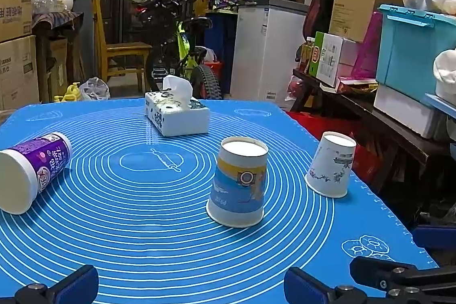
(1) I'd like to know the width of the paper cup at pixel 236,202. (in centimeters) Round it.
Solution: approximately 6 cm
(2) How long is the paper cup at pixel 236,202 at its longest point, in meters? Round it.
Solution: approximately 0.10 m
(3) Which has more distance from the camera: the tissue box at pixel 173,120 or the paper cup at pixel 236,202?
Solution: the tissue box
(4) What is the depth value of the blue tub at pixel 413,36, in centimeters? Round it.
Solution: approximately 57 cm
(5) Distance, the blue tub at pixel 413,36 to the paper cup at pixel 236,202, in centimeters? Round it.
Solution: approximately 76 cm
